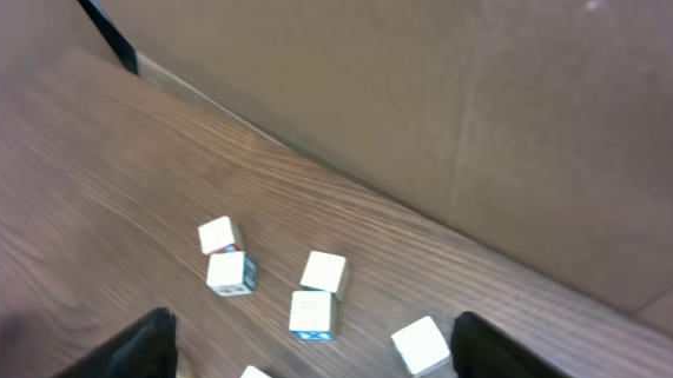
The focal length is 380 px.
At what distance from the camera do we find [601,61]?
0.165 meters

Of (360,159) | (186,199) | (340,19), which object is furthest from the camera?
(186,199)

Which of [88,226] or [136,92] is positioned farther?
[136,92]

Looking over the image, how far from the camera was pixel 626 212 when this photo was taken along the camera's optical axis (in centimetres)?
21.6

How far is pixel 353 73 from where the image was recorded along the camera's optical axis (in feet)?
0.909

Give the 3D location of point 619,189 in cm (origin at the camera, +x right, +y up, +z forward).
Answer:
(15.1, 0.0, 20.8)

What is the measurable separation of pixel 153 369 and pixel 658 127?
0.212 meters

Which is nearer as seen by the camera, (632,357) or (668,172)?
(668,172)

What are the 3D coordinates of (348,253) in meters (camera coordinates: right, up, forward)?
(0.010, -0.059, 0.349)

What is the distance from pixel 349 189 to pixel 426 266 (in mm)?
109

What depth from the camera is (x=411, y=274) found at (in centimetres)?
32.7

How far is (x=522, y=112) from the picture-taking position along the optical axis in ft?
0.687

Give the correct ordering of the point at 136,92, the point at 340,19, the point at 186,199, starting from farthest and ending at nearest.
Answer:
the point at 136,92, the point at 186,199, the point at 340,19

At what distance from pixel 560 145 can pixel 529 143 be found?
1.6 cm

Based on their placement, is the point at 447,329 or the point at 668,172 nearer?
the point at 668,172

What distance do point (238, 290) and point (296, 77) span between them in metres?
0.193

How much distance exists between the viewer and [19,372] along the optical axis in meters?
0.336

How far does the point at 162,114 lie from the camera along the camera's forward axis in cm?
51.3

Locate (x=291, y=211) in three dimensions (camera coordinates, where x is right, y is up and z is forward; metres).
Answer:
(-0.046, -0.023, 0.386)

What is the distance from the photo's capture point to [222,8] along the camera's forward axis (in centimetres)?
32.5

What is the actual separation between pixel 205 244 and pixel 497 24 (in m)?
0.285

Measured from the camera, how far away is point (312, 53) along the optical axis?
0.951 ft

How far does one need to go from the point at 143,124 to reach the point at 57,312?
10.06 inches
